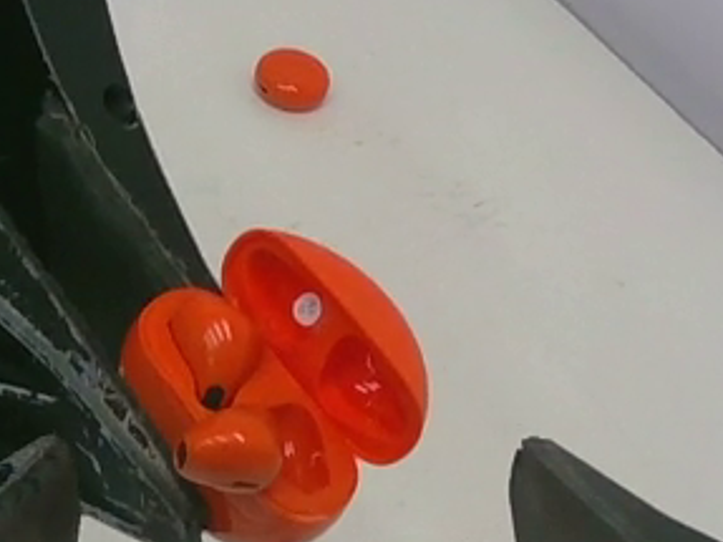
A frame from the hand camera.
Determine the physical width of the earbud located at column 215, row 336. Give it in cm. Return JSON.
=> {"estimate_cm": 1.2}
wondering how long the earbud located at column 215, row 336 is
Give it in cm. Return JSON.
=> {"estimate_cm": 1.8}
What's the distance to the earbud located at column 215, row 336 from the camera position in cm? Return JSON.
=> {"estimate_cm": 16.2}
